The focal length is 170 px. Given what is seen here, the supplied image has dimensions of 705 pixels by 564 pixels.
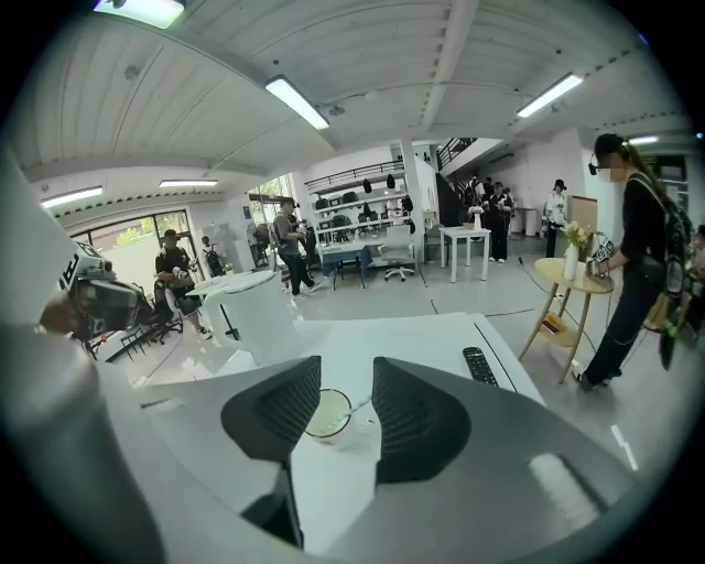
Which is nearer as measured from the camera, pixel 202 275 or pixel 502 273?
pixel 502 273

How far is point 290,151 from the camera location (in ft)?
9.609

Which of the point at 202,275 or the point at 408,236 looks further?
the point at 202,275

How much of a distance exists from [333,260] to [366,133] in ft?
9.004

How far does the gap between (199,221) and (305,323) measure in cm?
526.8

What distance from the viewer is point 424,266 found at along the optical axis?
315.6cm

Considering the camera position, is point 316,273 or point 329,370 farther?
point 316,273

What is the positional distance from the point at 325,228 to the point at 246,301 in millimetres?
3218

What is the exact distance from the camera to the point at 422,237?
10.493 ft

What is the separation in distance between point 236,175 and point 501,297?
5.690 meters

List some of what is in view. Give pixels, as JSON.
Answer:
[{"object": "cup", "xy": [325, 414]}]

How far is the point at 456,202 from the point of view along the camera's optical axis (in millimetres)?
5276

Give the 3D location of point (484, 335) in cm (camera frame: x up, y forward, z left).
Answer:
(-15.5, 36.7, -36.0)

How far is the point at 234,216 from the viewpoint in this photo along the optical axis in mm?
4475

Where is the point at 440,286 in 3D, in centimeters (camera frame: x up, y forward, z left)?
(-13.1, 227.0, -130.7)

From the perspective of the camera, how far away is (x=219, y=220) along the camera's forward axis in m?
4.079

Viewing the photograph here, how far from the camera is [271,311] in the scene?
14.72 inches

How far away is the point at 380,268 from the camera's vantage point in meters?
3.477
